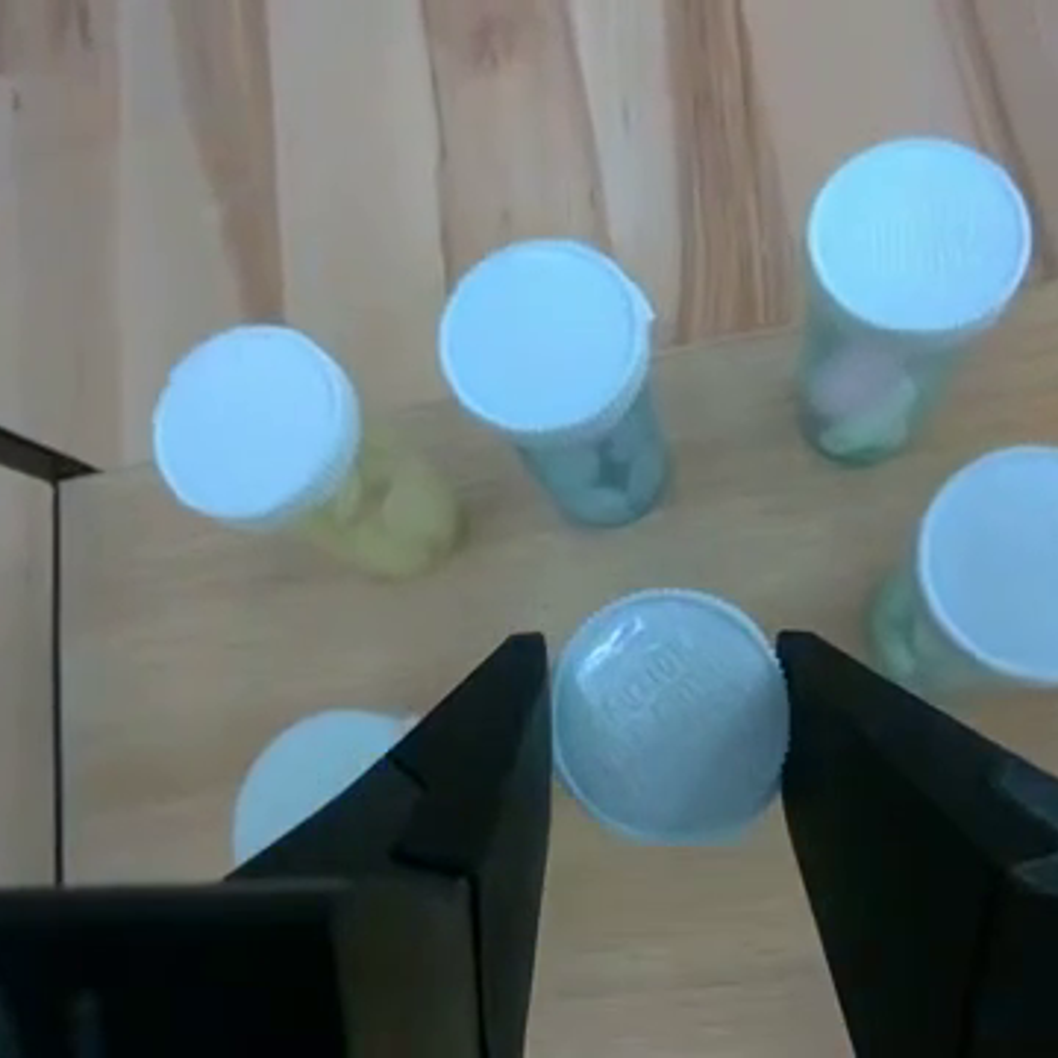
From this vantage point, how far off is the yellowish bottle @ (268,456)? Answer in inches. Roughly 4.8 in.
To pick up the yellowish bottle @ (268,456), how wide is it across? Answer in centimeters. Maybe 2.1 cm.
